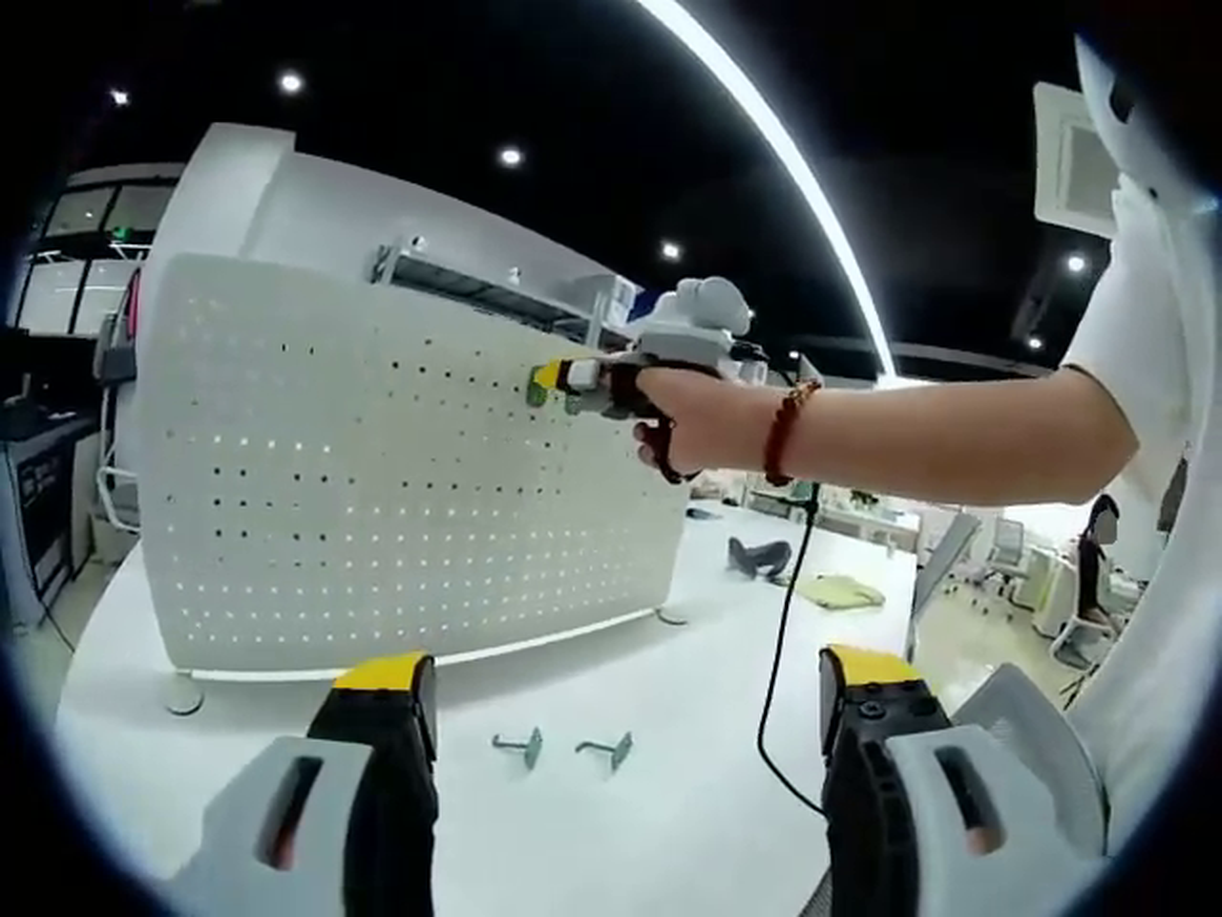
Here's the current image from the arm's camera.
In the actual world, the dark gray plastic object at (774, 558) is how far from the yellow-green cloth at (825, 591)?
approx. 169 mm

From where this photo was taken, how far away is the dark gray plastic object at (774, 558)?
approx. 971 mm

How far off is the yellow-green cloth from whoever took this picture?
approx. 844 mm

